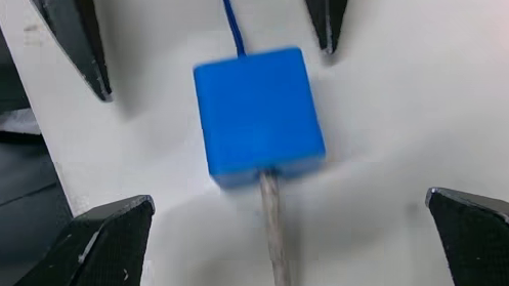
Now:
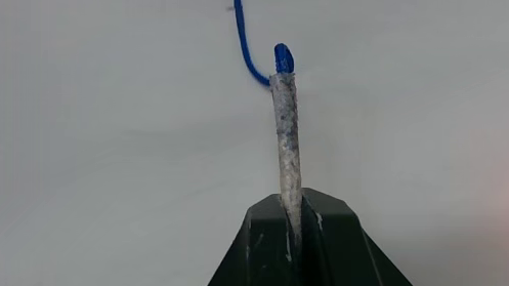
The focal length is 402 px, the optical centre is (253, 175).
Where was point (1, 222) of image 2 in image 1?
[70, 103]
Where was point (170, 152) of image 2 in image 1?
[212, 8]
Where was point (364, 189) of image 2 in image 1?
[402, 7]
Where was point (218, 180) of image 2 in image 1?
[264, 25]
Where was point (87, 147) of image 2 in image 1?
[131, 20]
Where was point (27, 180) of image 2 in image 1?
hidden
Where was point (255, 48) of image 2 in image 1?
out of view
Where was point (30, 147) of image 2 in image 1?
hidden
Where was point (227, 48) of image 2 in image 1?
out of view
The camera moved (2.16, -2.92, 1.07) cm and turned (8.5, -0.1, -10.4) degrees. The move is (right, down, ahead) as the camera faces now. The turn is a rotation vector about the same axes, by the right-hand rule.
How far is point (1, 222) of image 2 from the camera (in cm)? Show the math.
Same point in image 1: (70, 103)
Lens distortion: small
Without the rotation = (70, 103) rotated by (-8.5, 0.1, 10.4) degrees = (85, 132)
Disparity in y = 132 - 222 = -90 px
Pixels from centre = 132 - 175 = -43 px
Depth = (focal length * move down - pixels from centre * move ahead) / disparity = (402 * (-2.92) - (-43) * 1.07) / (-90) = (-1173.84 - (-46.01)) / (-90) = -1127.83 / (-90) = 12.5 cm
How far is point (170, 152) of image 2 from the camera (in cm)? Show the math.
Same point in image 1: (212, 8)
Lens distortion: small
Without the rotation = (212, 8) rotated by (-8.5, 0.1, 10.4) degrees = (239, 70)
Disparity in y = 70 - 152 = -82 px
Pixels from centre = 70 - 175 = -105 px
Depth = (focal length * move down - pixels from centre * move ahead) / disparity = (402 * (-2.92) - (-105) * 1.07) / (-82) = (-1173.84 - (-112.35)) / (-82) = -1061.49 / (-82) = 12.9 cm
